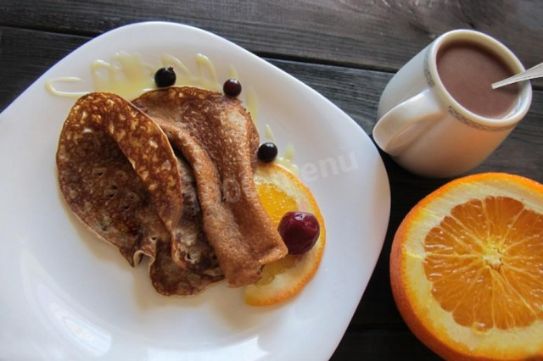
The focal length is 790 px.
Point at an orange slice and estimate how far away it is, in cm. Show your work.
Position in the image: (288, 267)
Edges: (283, 299), (285, 169)
Apparent size = √((285 - 283)² + (299 - 169)²) = 130 px
Actual size ≈ 7.6 cm
Depth = focal length × actual size / apparent size = 790 × 7.6 / 130 = 46.2 cm
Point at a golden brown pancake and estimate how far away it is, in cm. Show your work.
Position in the image: (125, 186)
Edges: (81, 97), (181, 294)
Apparent size = √((181 - 81)² + (294 - 97)²) = 221 px
Actual size ≈ 12.7 cm
Depth = focal length × actual size / apparent size = 790 × 12.7 / 221 = 45.4 cm
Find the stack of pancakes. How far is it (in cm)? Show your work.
Position in the image: (170, 185)
Edges: (75, 103), (264, 264)
Apparent size = √((264 - 75)² + (264 - 103)²) = 248 px
Actual size ≈ 14.2 cm
Depth = focal length × actual size / apparent size = 790 × 14.2 / 248 = 45.2 cm
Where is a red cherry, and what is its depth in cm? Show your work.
Position in the image: (299, 231)
Edges: (296, 212), (302, 252)
Apparent size = √((302 - 296)² + (252 - 212)²) = 40 px
Actual size ≈ 2.3 cm
Depth = focal length × actual size / apparent size = 790 × 2.3 / 40 = 45.4 cm
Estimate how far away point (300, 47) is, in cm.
53.1
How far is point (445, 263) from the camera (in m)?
0.436
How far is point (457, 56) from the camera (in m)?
0.461
